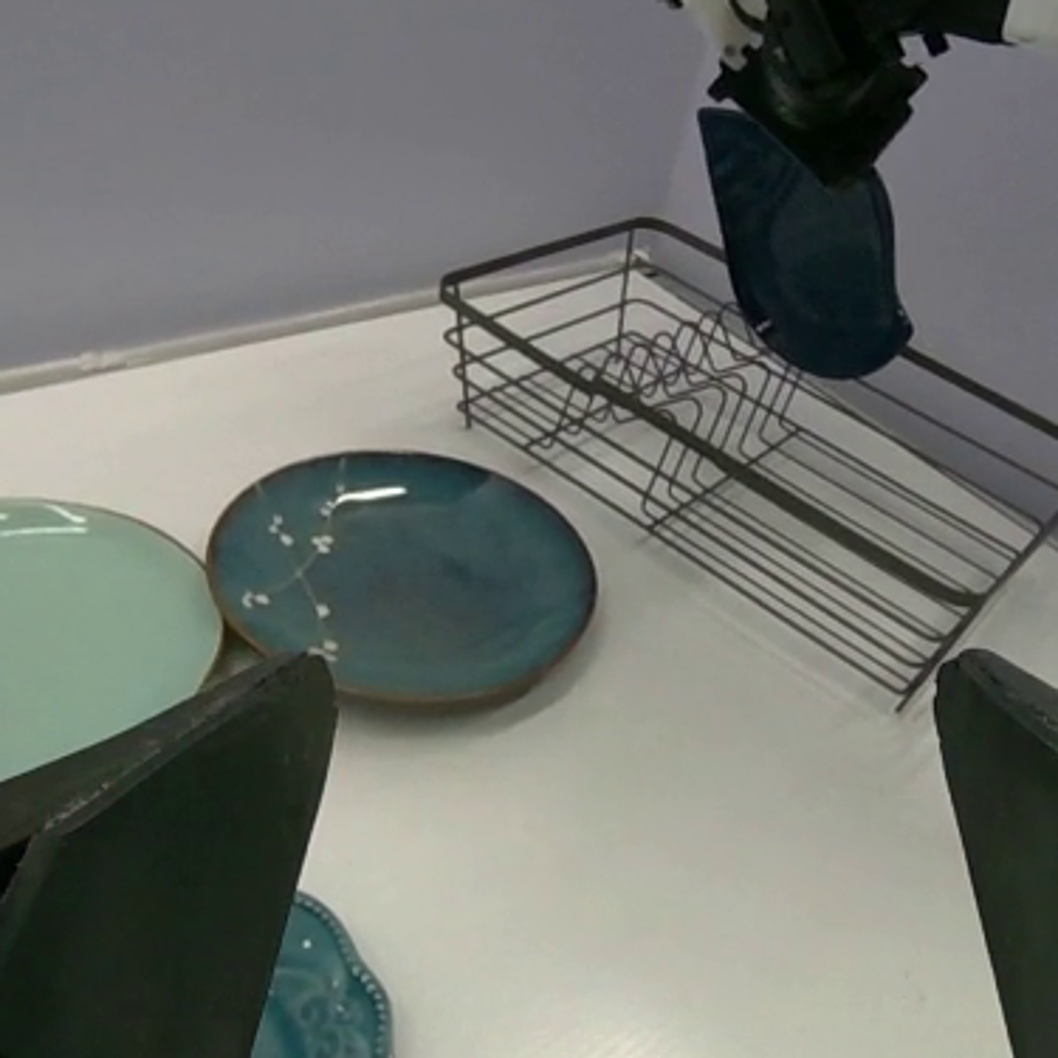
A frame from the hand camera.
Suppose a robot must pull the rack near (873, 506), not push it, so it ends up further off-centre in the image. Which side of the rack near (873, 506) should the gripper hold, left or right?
right
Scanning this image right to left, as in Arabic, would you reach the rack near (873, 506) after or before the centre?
before
